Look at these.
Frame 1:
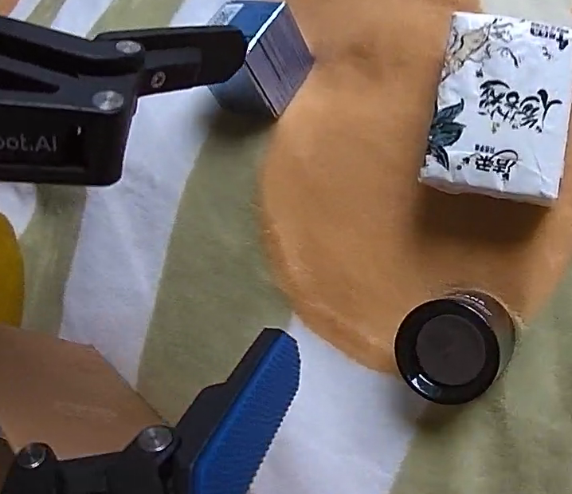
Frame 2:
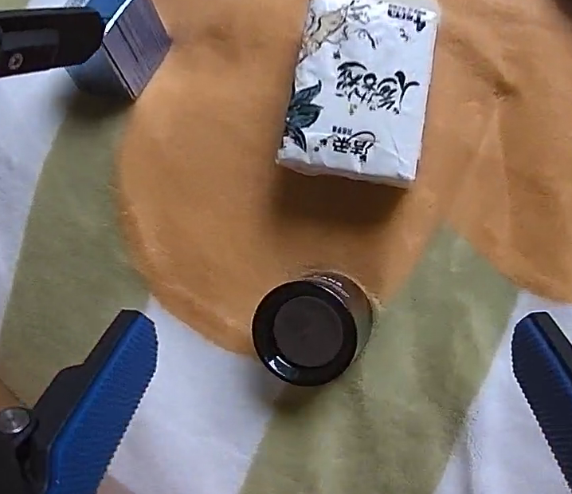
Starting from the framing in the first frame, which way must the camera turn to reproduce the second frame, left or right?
right
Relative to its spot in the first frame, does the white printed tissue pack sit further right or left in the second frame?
left
